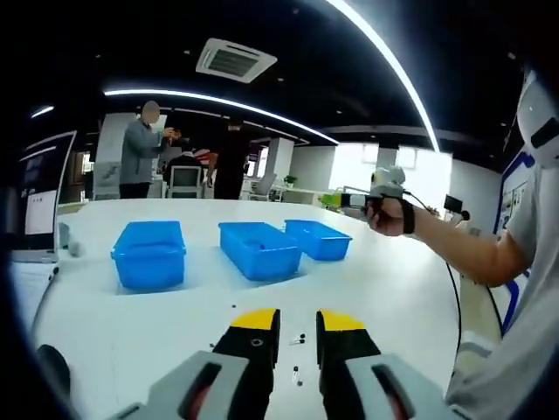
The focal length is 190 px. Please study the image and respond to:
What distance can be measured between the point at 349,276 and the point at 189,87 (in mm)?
3840

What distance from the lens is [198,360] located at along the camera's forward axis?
1.90 inches

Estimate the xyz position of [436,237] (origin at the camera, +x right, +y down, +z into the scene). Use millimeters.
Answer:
(309, 22, 308)

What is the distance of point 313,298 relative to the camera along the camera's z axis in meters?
0.27

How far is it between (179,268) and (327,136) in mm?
5323

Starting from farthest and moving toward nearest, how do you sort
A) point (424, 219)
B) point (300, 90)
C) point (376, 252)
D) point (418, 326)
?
1. point (300, 90)
2. point (376, 252)
3. point (424, 219)
4. point (418, 326)

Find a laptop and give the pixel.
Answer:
[39, 197]

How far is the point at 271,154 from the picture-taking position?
5084 millimetres

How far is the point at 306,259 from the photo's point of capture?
1.369 ft

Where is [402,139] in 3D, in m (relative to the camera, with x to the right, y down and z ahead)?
(2.780, -2.223, 3.691)

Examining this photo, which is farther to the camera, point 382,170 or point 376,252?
point 376,252

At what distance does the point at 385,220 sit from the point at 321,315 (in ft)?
1.03

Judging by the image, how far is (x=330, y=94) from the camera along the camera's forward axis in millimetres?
2561

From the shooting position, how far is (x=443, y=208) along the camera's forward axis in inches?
132.37

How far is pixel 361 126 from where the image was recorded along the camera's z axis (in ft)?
12.41

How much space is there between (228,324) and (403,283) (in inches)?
14.75

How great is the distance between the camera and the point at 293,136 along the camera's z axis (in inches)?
197.66

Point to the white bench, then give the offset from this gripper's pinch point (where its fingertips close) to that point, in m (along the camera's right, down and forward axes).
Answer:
(393, 289), offset (0.210, 0.077, 0.200)
